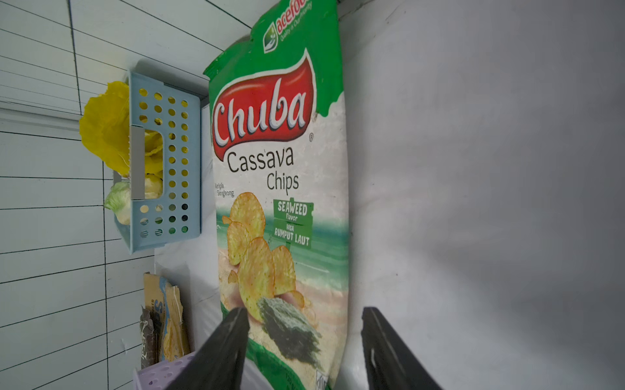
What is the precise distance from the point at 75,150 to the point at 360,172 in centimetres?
67.3

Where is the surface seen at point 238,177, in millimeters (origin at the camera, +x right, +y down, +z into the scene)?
(-64, -16, 214)

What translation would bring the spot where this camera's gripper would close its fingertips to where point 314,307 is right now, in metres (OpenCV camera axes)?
(0.007, 0.022, 0.055)

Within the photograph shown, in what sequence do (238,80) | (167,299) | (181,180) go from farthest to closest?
(167,299), (181,180), (238,80)

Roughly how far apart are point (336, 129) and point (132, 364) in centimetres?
80.6

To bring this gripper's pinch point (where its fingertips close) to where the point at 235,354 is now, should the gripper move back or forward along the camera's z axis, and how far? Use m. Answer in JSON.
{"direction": "back", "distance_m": 0.020}

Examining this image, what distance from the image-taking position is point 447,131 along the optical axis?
0.106 metres

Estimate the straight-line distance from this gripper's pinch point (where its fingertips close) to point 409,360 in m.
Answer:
0.043

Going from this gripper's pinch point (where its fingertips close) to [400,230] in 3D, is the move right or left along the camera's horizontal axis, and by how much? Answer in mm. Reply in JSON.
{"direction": "right", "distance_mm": 52}

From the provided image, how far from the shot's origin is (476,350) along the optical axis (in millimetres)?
97

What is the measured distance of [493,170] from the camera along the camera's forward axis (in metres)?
0.094

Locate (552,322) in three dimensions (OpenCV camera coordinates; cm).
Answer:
(9.2, 4.4, 8.1)

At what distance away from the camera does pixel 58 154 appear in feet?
1.583

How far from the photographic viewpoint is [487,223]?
95 mm

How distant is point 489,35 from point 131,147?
0.330 metres

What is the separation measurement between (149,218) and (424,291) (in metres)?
0.303

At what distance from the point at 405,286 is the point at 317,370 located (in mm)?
85

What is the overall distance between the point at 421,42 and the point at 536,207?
0.295 ft

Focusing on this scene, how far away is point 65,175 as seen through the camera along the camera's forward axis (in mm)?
491

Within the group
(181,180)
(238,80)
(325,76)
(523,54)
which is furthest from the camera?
(181,180)

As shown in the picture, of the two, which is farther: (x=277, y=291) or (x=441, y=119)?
(x=277, y=291)

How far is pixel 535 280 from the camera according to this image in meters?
0.084

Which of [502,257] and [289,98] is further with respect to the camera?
[289,98]

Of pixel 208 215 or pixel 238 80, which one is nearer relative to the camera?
pixel 238 80

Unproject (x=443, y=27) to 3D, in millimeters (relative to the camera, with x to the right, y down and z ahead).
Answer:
(69, -77, 108)

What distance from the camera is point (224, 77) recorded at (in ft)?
0.715

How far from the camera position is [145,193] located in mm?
272
